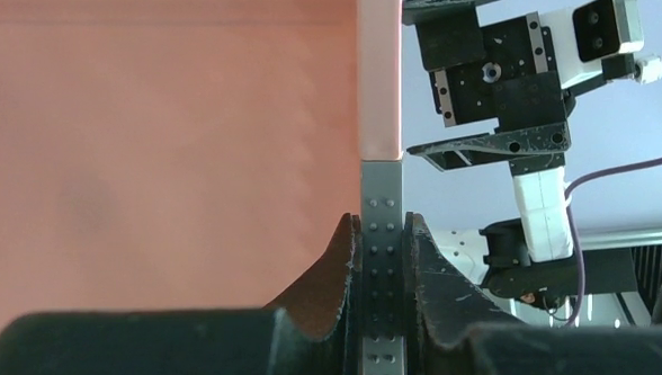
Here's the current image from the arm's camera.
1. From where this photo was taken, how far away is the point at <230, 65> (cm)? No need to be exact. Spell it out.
twenty-one centimetres
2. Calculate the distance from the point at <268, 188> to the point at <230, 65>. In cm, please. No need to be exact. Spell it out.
five centimetres
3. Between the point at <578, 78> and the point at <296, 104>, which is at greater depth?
the point at <578, 78>
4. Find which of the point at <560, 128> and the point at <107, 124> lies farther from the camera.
the point at <560, 128>
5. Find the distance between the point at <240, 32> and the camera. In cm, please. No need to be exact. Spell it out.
twenty centimetres
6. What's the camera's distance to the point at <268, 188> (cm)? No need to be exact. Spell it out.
twenty-two centimetres
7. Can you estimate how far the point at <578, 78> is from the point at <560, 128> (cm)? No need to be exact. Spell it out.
five centimetres
